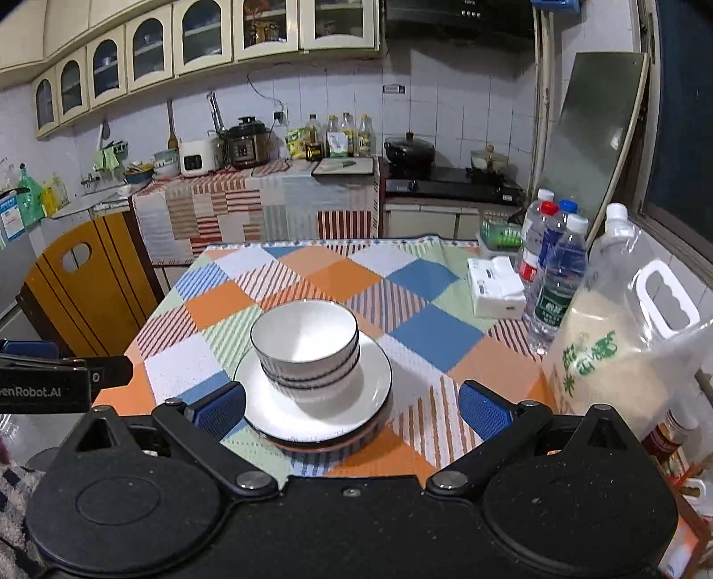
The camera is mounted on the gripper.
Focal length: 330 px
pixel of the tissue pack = (495, 289)
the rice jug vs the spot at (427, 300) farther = The spot at (427, 300).
